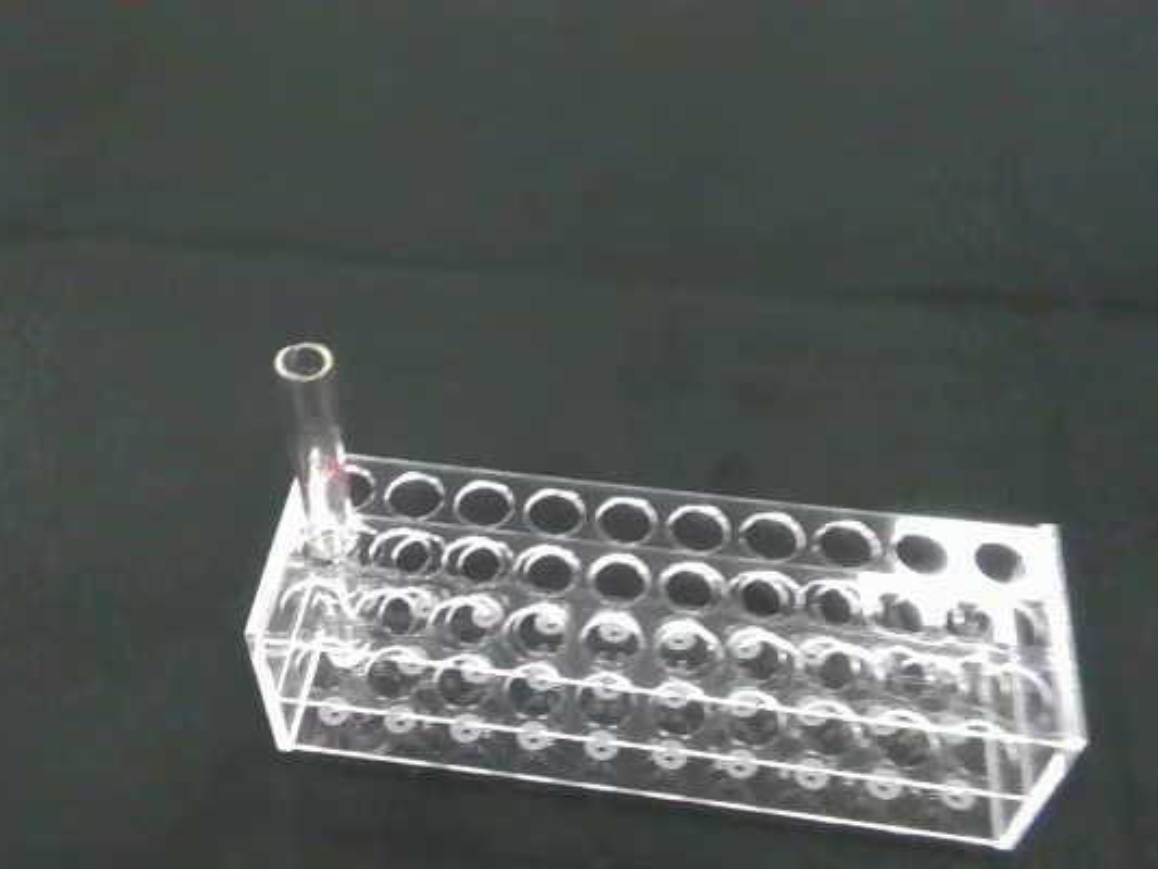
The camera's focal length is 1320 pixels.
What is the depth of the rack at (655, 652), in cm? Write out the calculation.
True size ≈ 25.1 cm
Edges: (271, 543), (1076, 654)
Apparent size = √((1076 - 271)² + (654 - 543)²) = 813 px
Distance from the camera = focal length · true size / apparent size = 1320 · 25.1 / 813 = 40.8 cm
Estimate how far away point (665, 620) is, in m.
0.436
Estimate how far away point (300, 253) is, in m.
0.633
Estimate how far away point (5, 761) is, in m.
0.467
